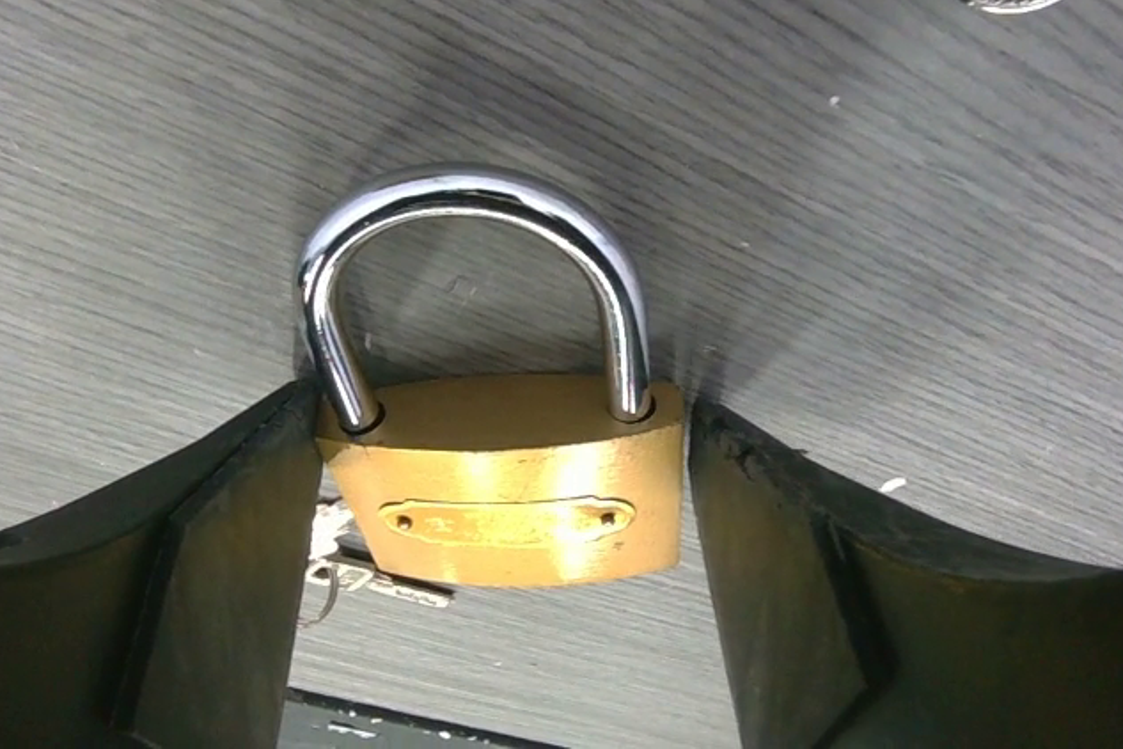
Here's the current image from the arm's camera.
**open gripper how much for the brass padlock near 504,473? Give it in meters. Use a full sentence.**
A gripper closing on the brass padlock near 504,473 needs an opening of about 0.055 meters.

